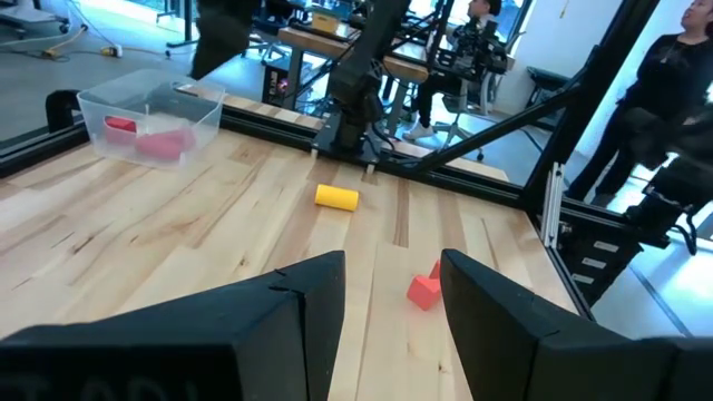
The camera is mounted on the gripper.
the yellow block seen at [338, 197] depth (from camera) ... 52.6 cm
camera depth of the red-orange block seen at [423, 291] ... 40.1 cm
distance from the yellow block seen at [338, 197] to pixel [420, 150] ... 33.9 cm
sensor-to-pixel [173, 23] distance ... 439.6 cm
pixel [103, 364]/pixel [442, 188] farther from lens ... Pixel [442, 188]
